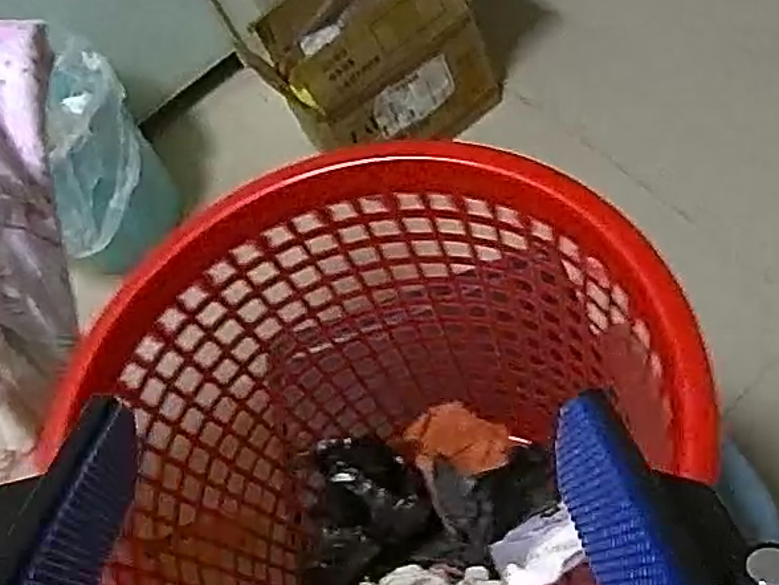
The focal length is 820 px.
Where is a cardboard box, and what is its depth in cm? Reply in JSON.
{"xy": [372, 52], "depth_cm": 102.3}
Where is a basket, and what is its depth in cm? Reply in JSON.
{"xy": [366, 285], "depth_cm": 31.4}
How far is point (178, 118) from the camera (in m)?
1.440
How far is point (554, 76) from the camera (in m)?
1.174
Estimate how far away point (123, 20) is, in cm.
127.2
